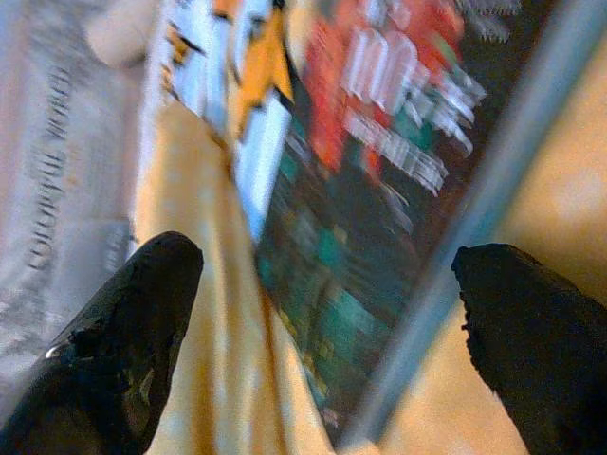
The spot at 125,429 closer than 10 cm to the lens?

yes

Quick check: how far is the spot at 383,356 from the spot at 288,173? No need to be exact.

About 10 cm apart.

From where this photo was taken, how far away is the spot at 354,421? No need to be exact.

Around 13 cm.

